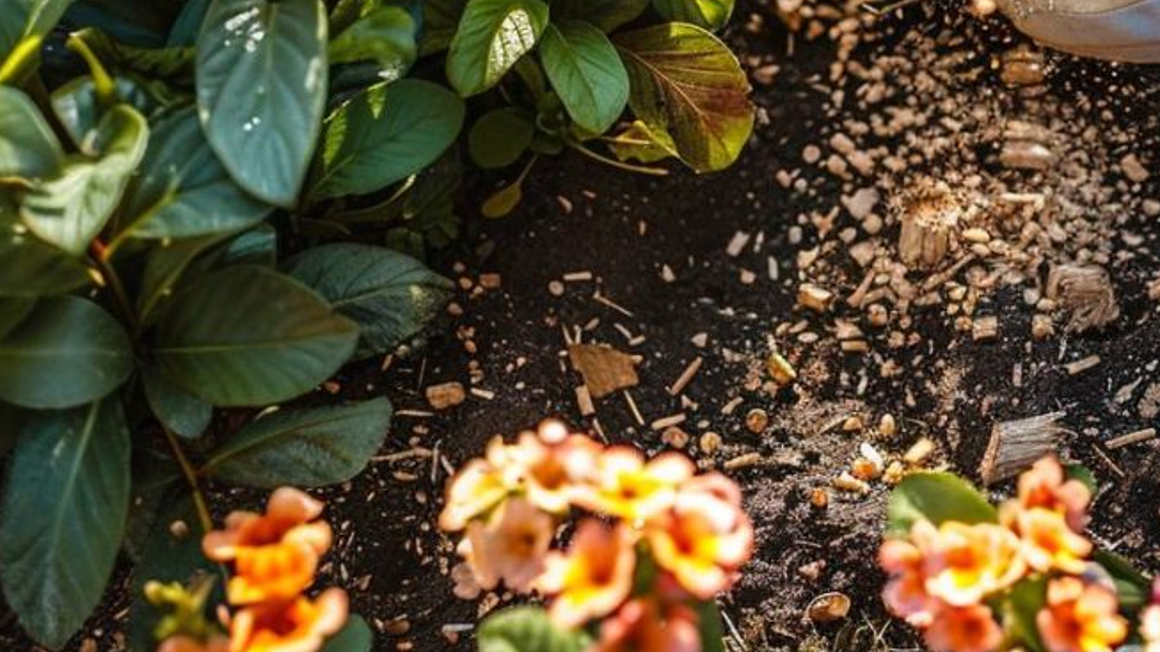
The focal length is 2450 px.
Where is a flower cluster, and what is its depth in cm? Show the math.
Position in the image: (604, 549)
Opposite edges: (466, 464), (695, 608)
Size in pixels = √((695 − 466)² + (608 − 464)²) = 271 px
Physical size ≈ 8.0 cm
Distance from the camera = focal length × physical size ÷ size in pixels = 2450 × 8.0 ÷ 271 = 72.3 cm
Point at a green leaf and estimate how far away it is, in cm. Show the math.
Position in the image: (63, 516)
Opposite edges: (38, 640), (71, 356)
Size in pixels = √((71 − 38)² + (640 − 356)²) = 286 px
Physical size ≈ 9.5 cm
Distance from the camera = focal length × physical size ÷ size in pixels = 2450 × 9.5 ÷ 286 = 81.4 cm
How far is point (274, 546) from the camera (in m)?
0.743
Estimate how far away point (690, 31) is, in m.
0.953
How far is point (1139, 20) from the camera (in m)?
0.950
